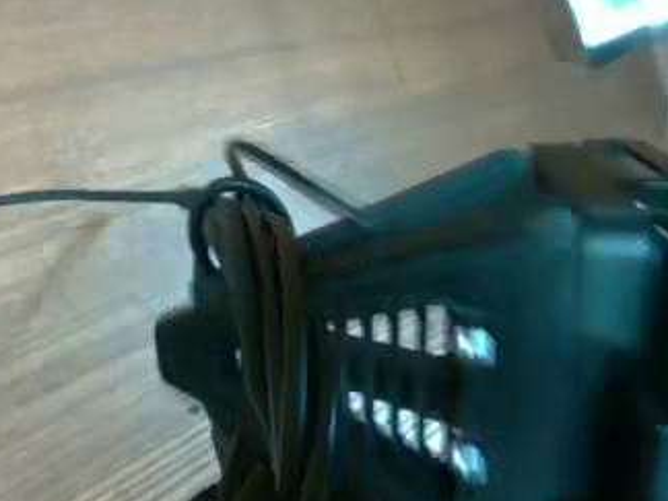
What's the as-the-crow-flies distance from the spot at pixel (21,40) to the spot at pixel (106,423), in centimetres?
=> 18.7 cm or so.
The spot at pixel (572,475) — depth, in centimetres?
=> That's 10.4 cm.
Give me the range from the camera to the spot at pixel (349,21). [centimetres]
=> Its depth is about 47.2 cm.
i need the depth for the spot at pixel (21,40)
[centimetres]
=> Close to 31.7 cm.
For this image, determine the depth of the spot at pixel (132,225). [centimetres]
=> Estimated at 33.4 cm.
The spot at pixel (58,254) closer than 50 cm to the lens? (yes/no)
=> yes
